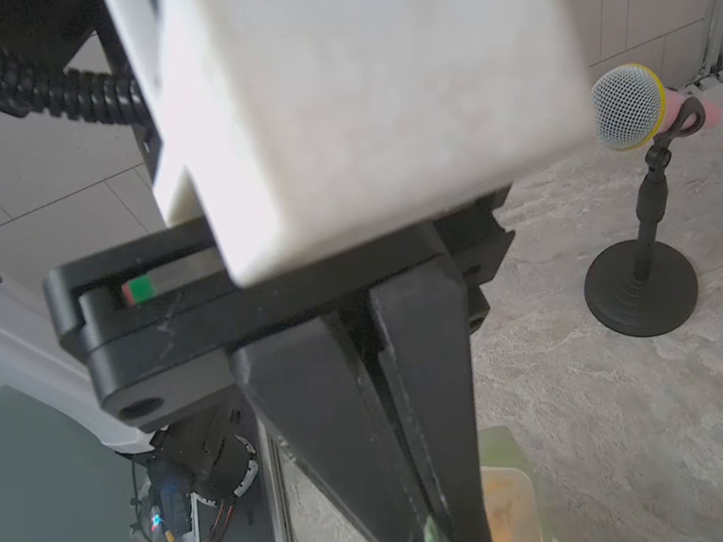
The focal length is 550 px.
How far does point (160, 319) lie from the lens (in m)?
0.12

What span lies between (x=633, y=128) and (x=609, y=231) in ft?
0.96

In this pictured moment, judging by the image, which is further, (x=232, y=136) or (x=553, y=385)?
(x=553, y=385)

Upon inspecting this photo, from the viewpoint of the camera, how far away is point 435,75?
0.05 metres

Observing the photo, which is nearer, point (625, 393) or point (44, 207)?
point (625, 393)

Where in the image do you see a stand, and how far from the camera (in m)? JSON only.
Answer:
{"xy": [643, 289], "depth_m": 0.543}

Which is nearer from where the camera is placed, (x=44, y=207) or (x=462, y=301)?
(x=462, y=301)

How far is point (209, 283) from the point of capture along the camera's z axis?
119 millimetres

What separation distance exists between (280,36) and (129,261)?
8.3cm

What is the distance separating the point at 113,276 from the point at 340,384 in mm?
51

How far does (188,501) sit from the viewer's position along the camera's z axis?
583 mm

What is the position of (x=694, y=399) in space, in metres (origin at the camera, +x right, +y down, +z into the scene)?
(0.320, 0.116, 0.475)

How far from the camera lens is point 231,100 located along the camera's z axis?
0.05 m

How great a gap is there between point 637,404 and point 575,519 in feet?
0.40

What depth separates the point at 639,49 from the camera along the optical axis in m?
0.74

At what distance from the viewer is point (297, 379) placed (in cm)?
11.8

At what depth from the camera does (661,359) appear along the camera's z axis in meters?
0.51

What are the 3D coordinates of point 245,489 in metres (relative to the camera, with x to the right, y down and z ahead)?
(-0.115, 0.211, 0.572)
